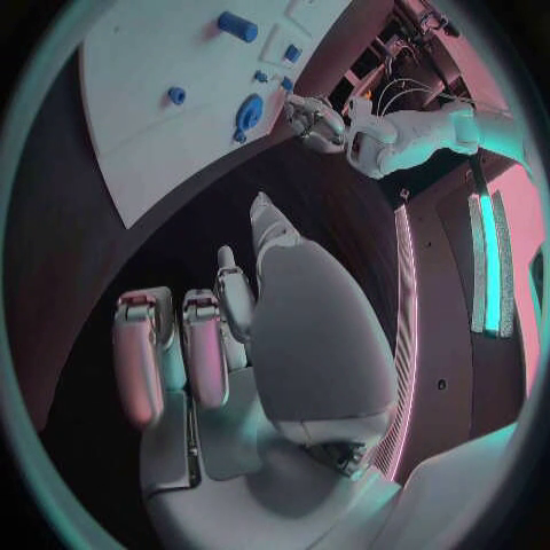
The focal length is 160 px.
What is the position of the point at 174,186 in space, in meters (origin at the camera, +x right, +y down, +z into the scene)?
(-0.156, -0.114, 0.209)

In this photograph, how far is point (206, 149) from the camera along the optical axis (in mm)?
217

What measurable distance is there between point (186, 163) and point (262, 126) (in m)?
0.22

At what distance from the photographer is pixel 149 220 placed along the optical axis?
0.699 ft

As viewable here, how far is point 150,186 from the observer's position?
160 millimetres

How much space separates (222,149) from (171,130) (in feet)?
0.47

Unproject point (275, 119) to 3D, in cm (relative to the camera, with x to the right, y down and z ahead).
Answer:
(1.4, -33.0, 33.6)

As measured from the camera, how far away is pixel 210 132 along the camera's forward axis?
192 millimetres

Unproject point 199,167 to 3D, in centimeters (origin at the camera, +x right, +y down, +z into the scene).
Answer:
(-12.8, -15.4, 23.9)

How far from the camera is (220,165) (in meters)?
0.30

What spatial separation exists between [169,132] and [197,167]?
0.343 ft

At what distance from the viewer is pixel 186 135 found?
157 millimetres

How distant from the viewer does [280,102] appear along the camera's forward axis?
0.28 metres

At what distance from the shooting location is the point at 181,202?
268mm

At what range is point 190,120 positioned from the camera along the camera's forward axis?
14.5 cm

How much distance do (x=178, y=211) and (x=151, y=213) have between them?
0.219 feet
